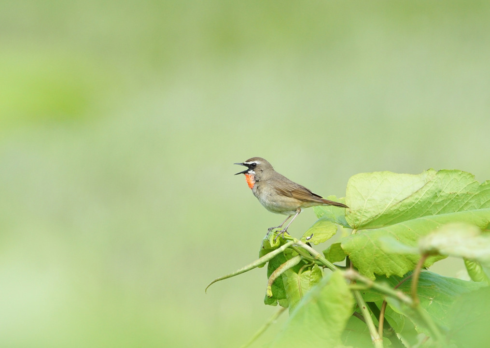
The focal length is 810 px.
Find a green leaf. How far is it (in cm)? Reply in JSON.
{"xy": [433, 295], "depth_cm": 114.1}
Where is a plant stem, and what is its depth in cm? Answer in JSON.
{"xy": [416, 278], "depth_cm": 83.3}
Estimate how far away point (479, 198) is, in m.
1.159
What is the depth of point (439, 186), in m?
1.178
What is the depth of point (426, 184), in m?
1.179
